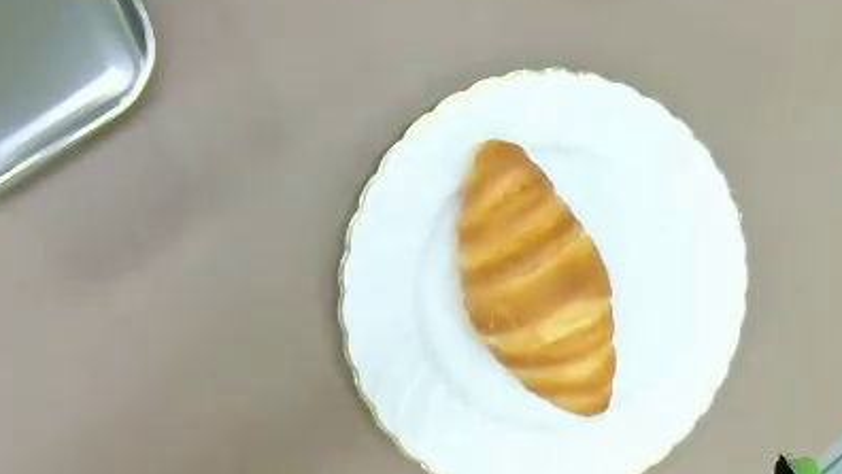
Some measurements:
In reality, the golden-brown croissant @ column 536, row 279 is 2.8 inches wide.
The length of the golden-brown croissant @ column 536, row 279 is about 4.7 inches.
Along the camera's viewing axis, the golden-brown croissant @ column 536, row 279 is 14.2 inches out.
